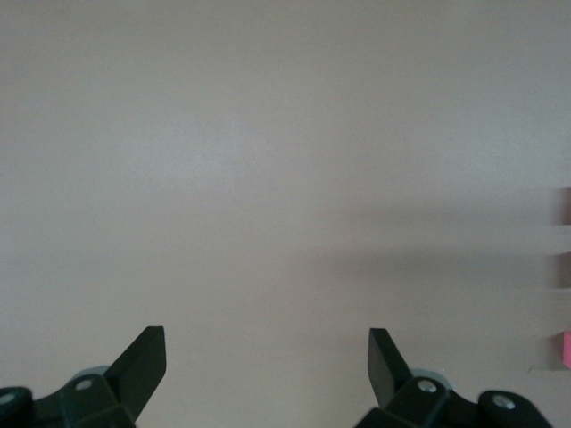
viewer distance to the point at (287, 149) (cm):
60.5
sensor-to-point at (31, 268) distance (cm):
65.5
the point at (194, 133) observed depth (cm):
61.1
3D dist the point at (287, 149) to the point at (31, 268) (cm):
53.8
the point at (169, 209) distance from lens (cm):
62.8
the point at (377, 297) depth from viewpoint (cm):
62.4
